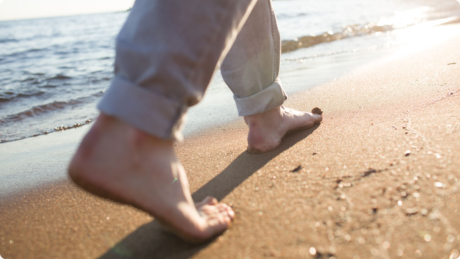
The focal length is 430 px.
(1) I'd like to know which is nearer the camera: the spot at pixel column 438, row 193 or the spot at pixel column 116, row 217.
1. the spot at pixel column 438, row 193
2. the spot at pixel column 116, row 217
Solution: 1
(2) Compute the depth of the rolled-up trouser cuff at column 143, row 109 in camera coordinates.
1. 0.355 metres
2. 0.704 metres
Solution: 2
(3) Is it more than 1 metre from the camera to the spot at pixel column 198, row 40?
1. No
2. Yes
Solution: 1
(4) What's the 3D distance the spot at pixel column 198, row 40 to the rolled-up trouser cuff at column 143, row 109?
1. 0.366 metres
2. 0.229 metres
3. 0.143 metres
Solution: 3
